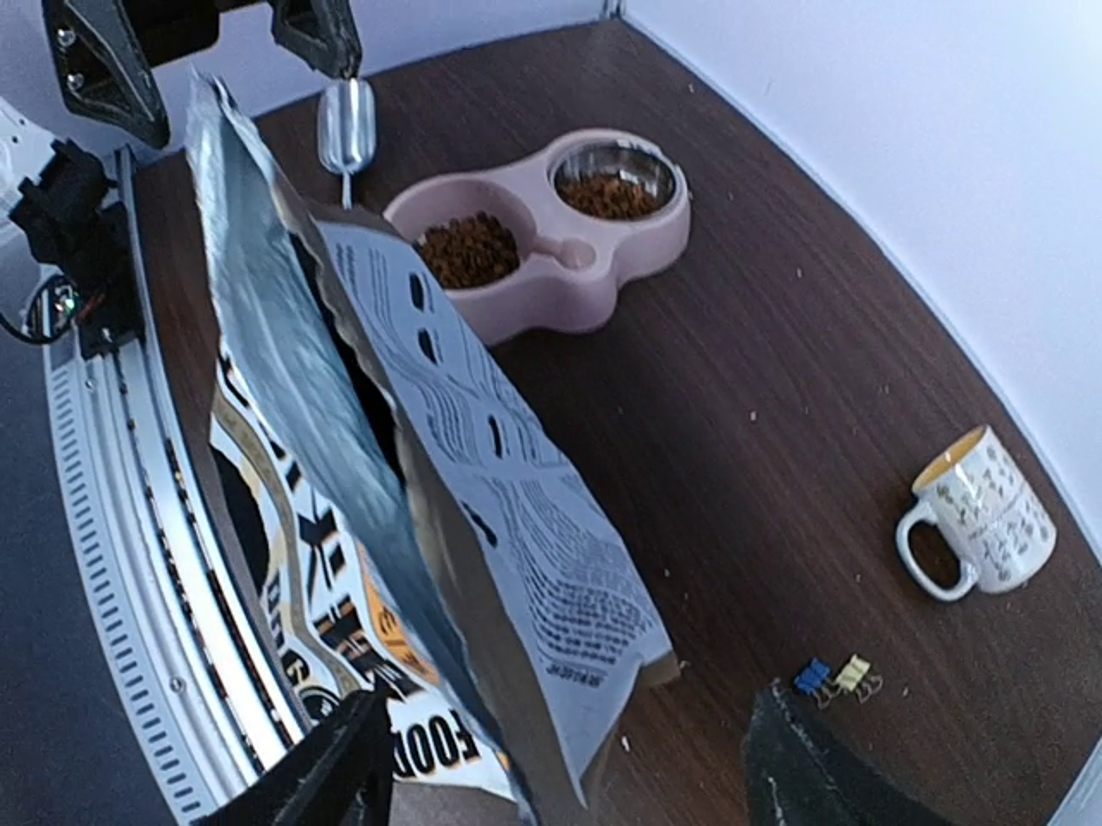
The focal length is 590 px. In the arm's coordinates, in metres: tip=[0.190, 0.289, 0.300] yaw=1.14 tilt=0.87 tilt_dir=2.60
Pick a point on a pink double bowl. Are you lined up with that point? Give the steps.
Pink double bowl: pixel (579, 258)
Going straight down, the gripper lands at: (513, 687)
Gap right in the picture ~ 0.047 m
Gap up in the picture ~ 0.319 m
Picture right, in the arm's axes = (cos(yaw), sin(yaw)) = (cos(1.14), sin(1.14)) = (0.418, 0.909)
Picture up, in the arm's axes = (-sin(yaw), cos(yaw)) = (-0.909, 0.418)
Move = gap right * picture right + gap up * picture up = 0.047 * (0.418, 0.909) + 0.319 * (-0.909, 0.418) = (-0.270, 0.176) m
Goal = tip + move = (0.190, 0.289) + (-0.270, 0.176) = (-0.080, 0.465) m
Length of the move = sqrt((-0.270)**2 + 0.176**2) = 0.322 m
Lined up (within 0.02 m)? 0.322 >= 0.02, so no
